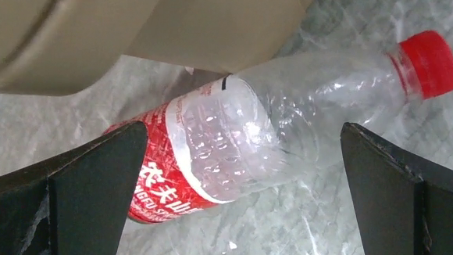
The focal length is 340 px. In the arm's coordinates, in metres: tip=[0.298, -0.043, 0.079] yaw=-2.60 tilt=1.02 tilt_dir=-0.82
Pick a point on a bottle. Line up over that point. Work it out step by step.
Bottle: pixel (242, 135)
Spot straight below the gripper: (246, 130)
Gap right in the picture ≈ -0.003 m
Gap up in the picture ≈ -0.003 m
Picture right, in the arm's axes = (cos(yaw), sin(yaw)) = (cos(-2.60), sin(-2.60)) = (-0.857, -0.516)
Picture up, in the arm's axes = (-sin(yaw), cos(yaw)) = (0.516, -0.857)
Move = gap right × picture right + gap up × picture up = -0.003 × (-0.857, -0.516) + (-0.003) × (0.516, -0.857) = (0.001, 0.004) m
Goal = tip + move = (0.298, -0.043) + (0.001, 0.004) = (0.299, -0.039) m
Length of the move = √(0.001² + 0.004²) = 0.004 m
Lined up before the move (within 0.02 m)? 0.004 < 0.02, so yes
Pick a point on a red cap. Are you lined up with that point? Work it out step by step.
Red cap: pixel (426, 49)
Spot straight below the gripper: (246, 130)
Gap right in the picture ≈ 0.079 m
Gap up in the picture ≈ 0.036 m
Picture right, in the arm's axes = (cos(yaw), sin(yaw)) = (cos(-2.60), sin(-2.60)) = (-0.857, -0.516)
Picture up, in the arm's axes = (-sin(yaw), cos(yaw)) = (0.516, -0.857)
Move = gap right × picture right + gap up × picture up = 0.079 × (-0.857, -0.516) + 0.036 × (0.516, -0.857) = (-0.049, -0.072) m
Goal = tip + move = (0.298, -0.043) + (-0.049, -0.072) = (0.249, -0.115) m
Length of the move = √((-0.049)² + (-0.072)²) = 0.087 m
Lined up (within 0.02 m)? 0.087 ≥ 0.02, so no
